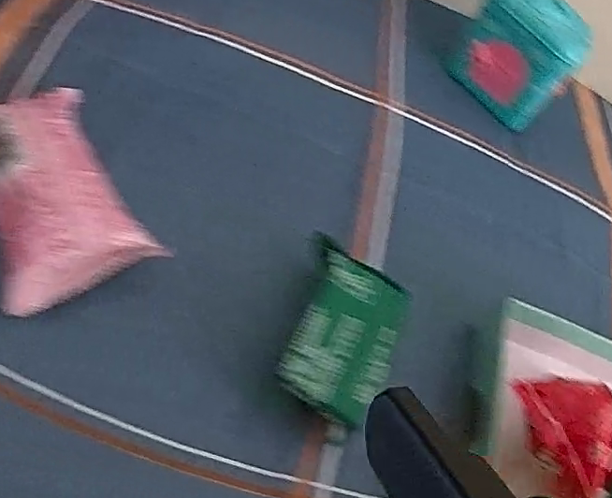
farther-by point column 270, row 226 vs point column 96, row 207 (m): 0.065
more distant of point column 426, row 197 / point column 360, row 402: point column 426, row 197
point column 107, row 69 camera distance (m): 0.287
farther item, point column 475, row 197 vs point column 373, row 238: point column 475, row 197
point-to-point distance point column 96, row 207–point column 107, row 69 (m): 0.114
